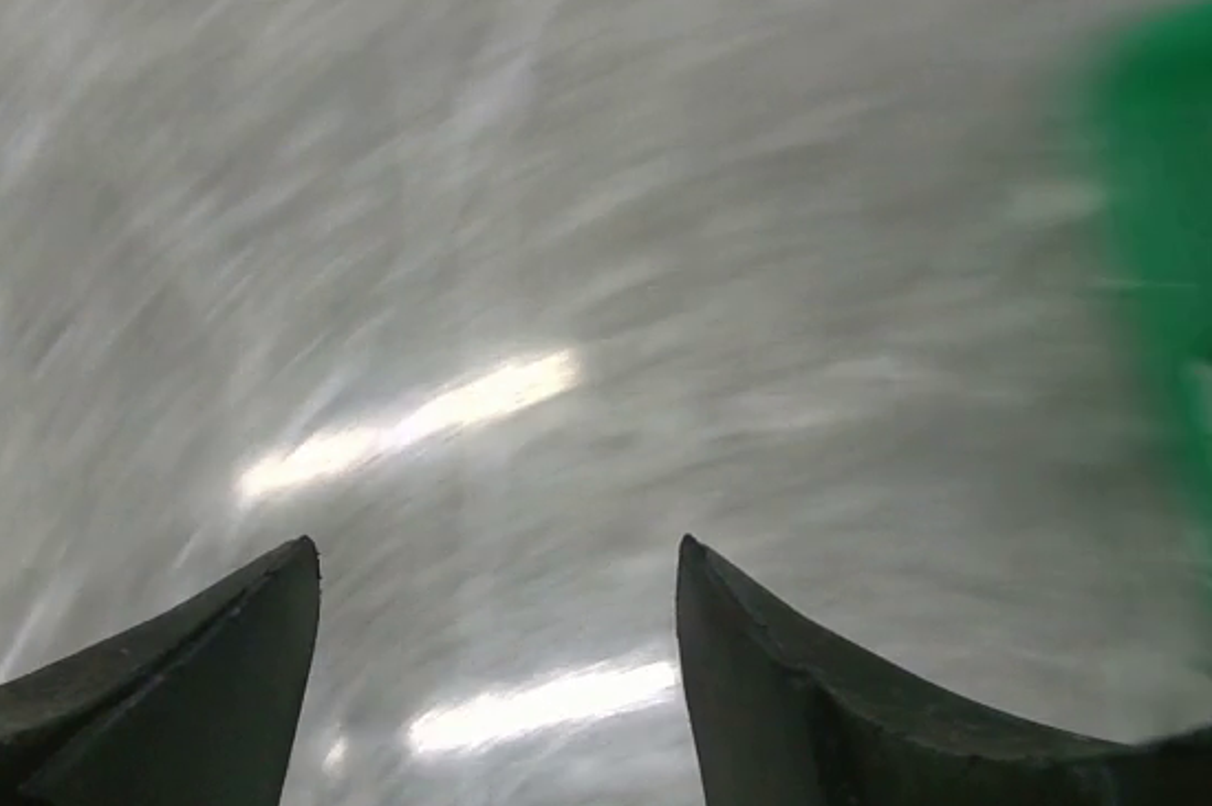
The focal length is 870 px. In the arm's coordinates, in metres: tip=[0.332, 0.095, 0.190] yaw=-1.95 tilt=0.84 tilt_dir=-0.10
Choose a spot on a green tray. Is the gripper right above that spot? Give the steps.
Green tray: pixel (1155, 78)
Where the gripper would land: (659, 471)
Offset right in the picture ≈ 0.137 m
Offset up in the picture ≈ 0.113 m
Picture right, in the arm's axes = (cos(yaw), sin(yaw)) = (cos(-1.95), sin(-1.95)) = (-0.370, -0.929)
Picture up, in the arm's axes = (-sin(yaw), cos(yaw)) = (0.929, -0.370)
Move = offset right · picture right + offset up · picture up = 0.137 · (-0.370, -0.929) + 0.113 · (0.929, -0.370) = (0.054, -0.169) m
Target = tip + move = (0.332, 0.095) + (0.054, -0.169) = (0.386, -0.074) m
Length of the move = √(0.054² + (-0.169)²) = 0.177 m
Lined up (within 0.02 m)? 0.177 ≥ 0.02, so no
